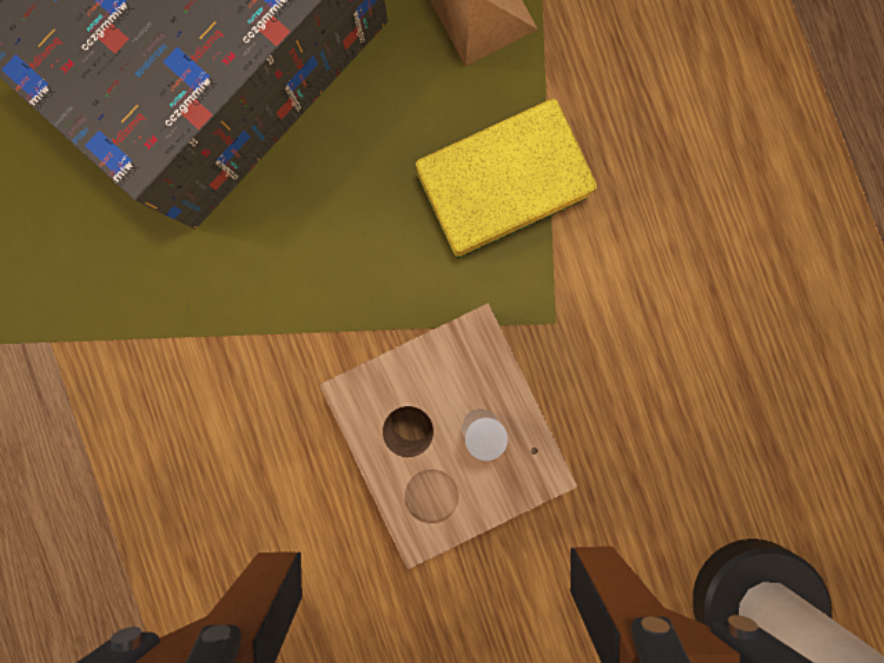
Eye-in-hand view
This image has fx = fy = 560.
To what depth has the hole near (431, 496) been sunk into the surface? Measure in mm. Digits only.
7
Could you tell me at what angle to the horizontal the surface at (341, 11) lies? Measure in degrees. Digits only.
90
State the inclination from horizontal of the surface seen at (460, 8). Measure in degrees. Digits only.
90
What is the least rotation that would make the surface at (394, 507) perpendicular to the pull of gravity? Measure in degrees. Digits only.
0
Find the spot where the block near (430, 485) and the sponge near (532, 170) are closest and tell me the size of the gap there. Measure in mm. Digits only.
42
